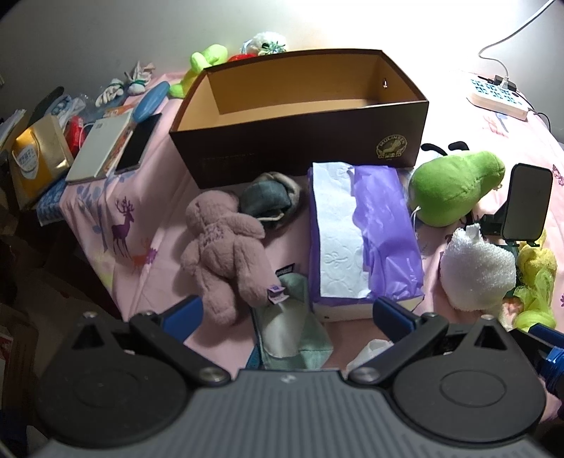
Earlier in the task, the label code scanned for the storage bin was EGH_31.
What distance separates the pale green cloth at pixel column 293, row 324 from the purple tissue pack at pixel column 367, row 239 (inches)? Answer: 4.0
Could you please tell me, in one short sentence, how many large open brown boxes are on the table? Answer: There is one large open brown box on the table.
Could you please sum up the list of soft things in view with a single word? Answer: Toys
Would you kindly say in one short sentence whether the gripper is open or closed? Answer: The gripper is open.
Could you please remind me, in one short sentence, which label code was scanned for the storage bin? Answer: The label code scanned for the storage bin was EGH_31.
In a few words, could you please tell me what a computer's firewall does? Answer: Filters network traffic
